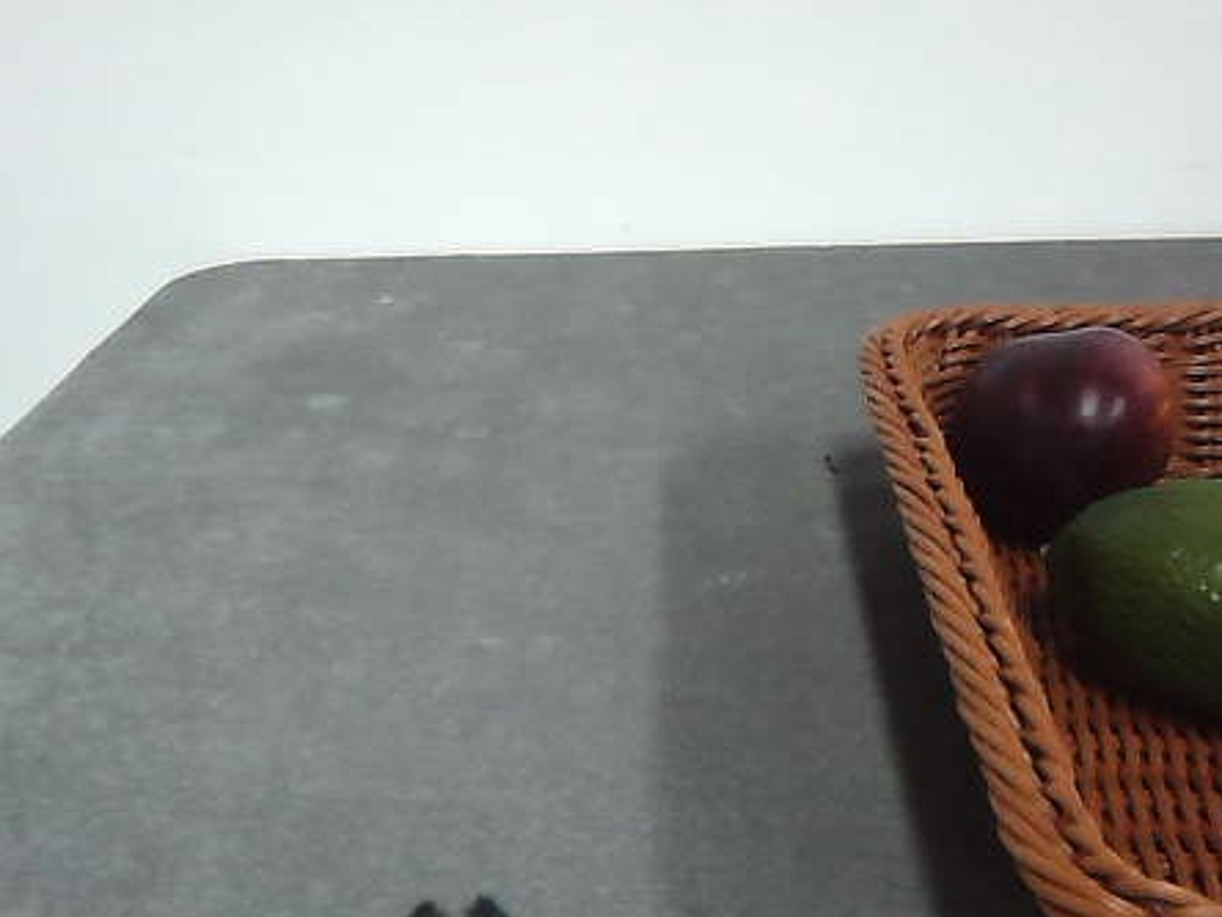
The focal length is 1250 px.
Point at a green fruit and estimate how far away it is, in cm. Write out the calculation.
Position in the image: (1187, 579)
Edges: (1183, 480), (1183, 706)
Span in pixels = 706 - 480 = 226 px
Actual span: about 5.5 cm
Depth = focal length * actual span / span in pixels = 1250 * 5.5 / 226 = 30.4 cm
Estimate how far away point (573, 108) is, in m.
0.668
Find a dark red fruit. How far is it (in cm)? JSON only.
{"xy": [1063, 414], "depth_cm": 35.4}
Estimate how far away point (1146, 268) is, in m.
0.624
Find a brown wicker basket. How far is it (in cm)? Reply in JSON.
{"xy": [1162, 830], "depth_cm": 27.6}
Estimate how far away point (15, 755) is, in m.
0.342
